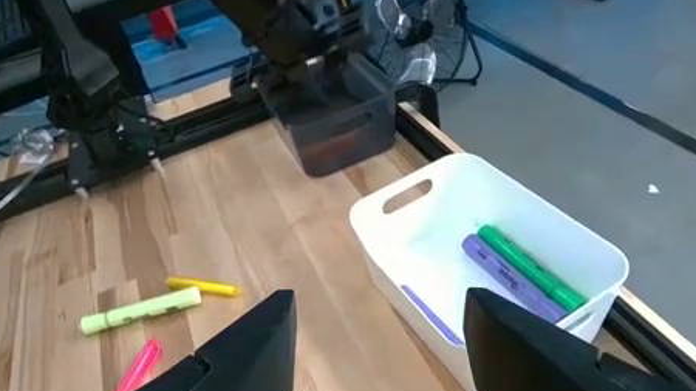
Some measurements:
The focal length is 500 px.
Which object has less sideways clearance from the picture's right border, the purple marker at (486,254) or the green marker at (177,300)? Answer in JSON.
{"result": "the purple marker"}
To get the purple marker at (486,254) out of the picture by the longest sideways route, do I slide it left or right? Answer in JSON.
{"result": "left"}
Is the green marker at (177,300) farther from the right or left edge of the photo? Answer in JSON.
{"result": "right"}
